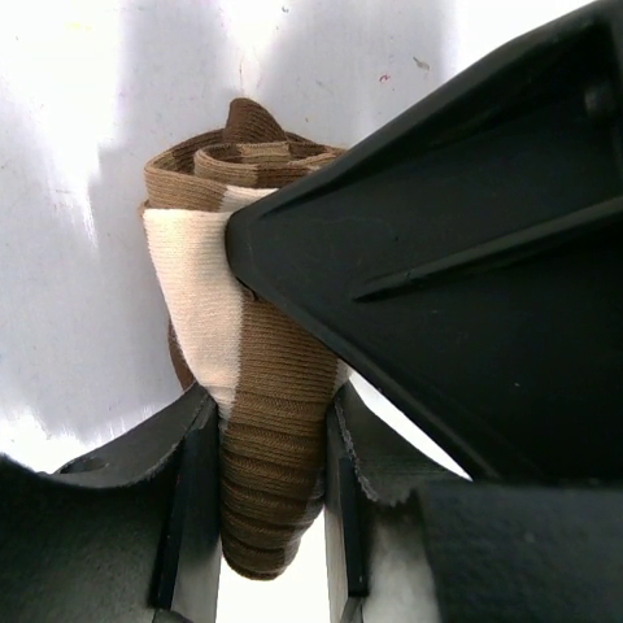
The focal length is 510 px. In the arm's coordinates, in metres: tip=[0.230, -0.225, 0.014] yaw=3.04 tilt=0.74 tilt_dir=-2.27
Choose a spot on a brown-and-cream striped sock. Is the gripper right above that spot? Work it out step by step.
Brown-and-cream striped sock: pixel (264, 428)
Spot straight below the gripper: (265, 362)
Error right in the image: about -0.022 m
Error up in the image: about 0.008 m, ignoring height (the point only appears below the landing spot because of the viewpoint)
Image right, in the arm's axes = (cos(yaw), sin(yaw)) = (cos(3.04), sin(3.04)) = (-0.995, 0.101)
Image up, in the arm's axes = (-sin(yaw), cos(yaw)) = (-0.101, -0.995)
Move = error right * image right + error up * image up = -0.022 * (-0.995, 0.101) + 0.008 * (-0.101, -0.995) = (0.021, -0.010) m
Target = tip + move = (0.230, -0.225) + (0.021, -0.010) = (0.251, -0.235) m
Length of the move = sqrt(0.021^2 + (-0.010)^2) = 0.023 m
Lined up (within 0.02 m)? 0.023 >= 0.02, so no
